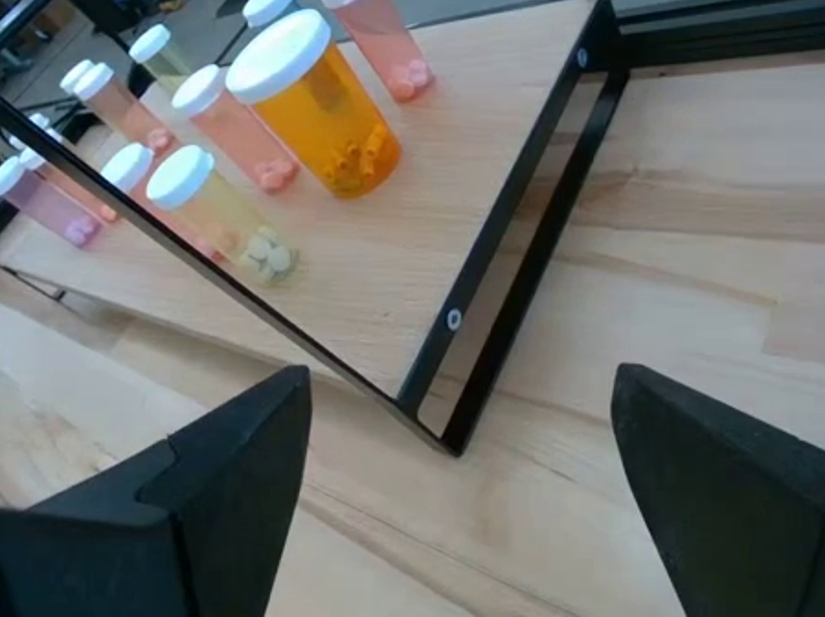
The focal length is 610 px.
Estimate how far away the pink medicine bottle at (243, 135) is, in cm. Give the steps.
True span: about 5.7 cm
Edge pixels: (188, 79), (290, 182)
Span in the image = sqrt((290 - 188)^2 + (182 - 79)^2) = 145 px
Depth = focal length * true span / span in the image = 610 * 5.7 / 145 = 24.0 cm
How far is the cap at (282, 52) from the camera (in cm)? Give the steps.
True span: about 4.0 cm
Edge pixels: (237, 98), (321, 15)
Span in the image = sqrt((321 - 237)^2 + (98 - 15)^2) = 118 px
Depth = focal length * true span / span in the image = 610 * 4.0 / 118 = 20.7 cm
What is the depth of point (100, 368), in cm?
34.6
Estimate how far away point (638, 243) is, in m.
0.23
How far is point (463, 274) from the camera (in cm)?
17.9
